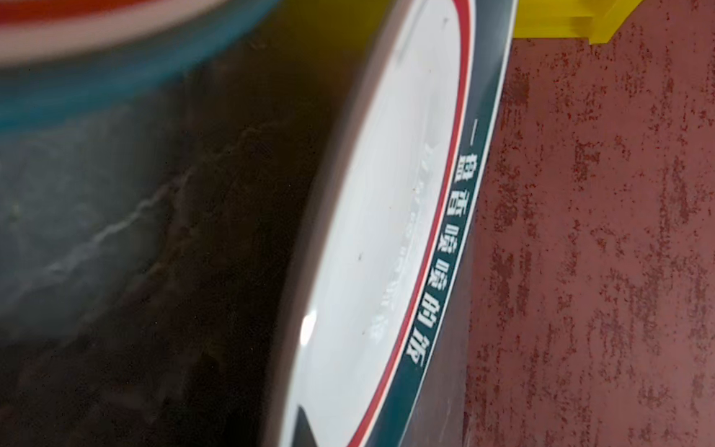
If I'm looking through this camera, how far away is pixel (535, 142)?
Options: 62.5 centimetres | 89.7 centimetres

62.5 centimetres

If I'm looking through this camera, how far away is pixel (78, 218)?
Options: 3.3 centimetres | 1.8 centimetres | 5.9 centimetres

5.9 centimetres

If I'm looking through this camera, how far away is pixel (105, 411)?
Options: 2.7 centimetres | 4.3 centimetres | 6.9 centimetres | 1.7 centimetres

6.9 centimetres

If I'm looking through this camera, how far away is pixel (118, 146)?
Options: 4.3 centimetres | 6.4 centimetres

6.4 centimetres

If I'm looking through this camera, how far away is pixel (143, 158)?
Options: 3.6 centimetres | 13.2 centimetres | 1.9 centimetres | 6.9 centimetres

6.9 centimetres

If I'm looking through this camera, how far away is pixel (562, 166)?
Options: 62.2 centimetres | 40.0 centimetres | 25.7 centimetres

62.2 centimetres

